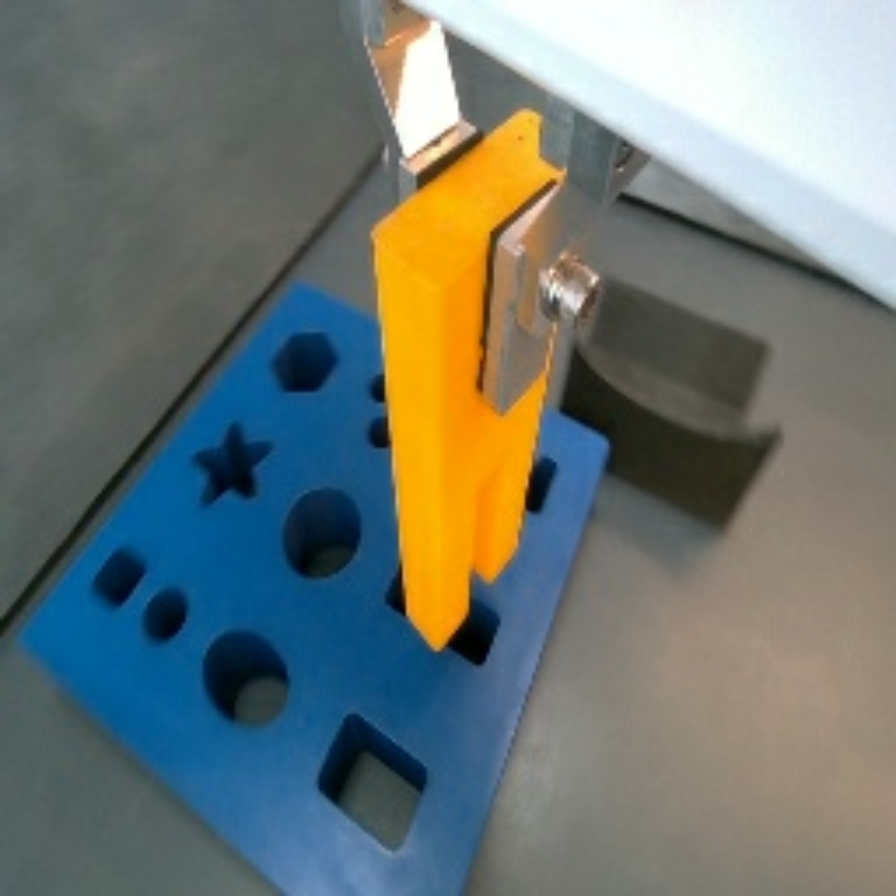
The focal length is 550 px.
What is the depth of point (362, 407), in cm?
33.2
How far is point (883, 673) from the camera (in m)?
0.31
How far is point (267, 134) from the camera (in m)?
0.44
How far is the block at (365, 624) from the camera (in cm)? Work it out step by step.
Actual size ≈ 22.8 cm
Opposite edges: (123, 500), (521, 705)
Size in pixels = √((521 − 123)² + (705 − 500)²) = 448 px
Distance = focal length × actual size ÷ size in pixels = 550 × 22.8 ÷ 448 = 28.0 cm
